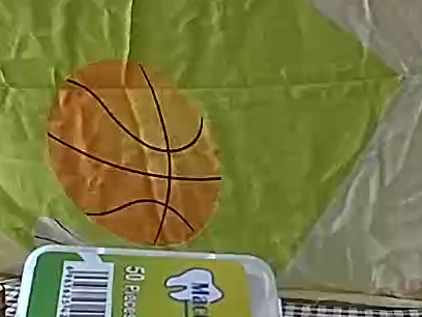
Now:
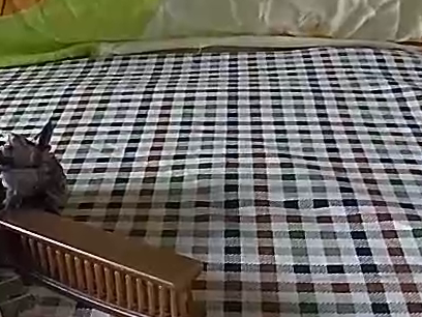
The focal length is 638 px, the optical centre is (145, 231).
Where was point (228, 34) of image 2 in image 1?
[342, 291]
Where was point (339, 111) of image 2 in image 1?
out of view
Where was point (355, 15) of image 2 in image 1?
out of view
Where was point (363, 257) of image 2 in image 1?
out of view
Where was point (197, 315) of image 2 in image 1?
out of view
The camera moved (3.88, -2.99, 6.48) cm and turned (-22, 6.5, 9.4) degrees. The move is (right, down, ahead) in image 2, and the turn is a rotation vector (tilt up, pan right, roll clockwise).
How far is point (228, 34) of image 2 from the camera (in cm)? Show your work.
Same point in image 1: (342, 291)
Lens distortion: too large to triangulate
Estimated depth ≈ 46.9 cm
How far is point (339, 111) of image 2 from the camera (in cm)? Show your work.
Same point in image 1: out of view, so can't triangulate
Estimated depth ≈ 37.3 cm
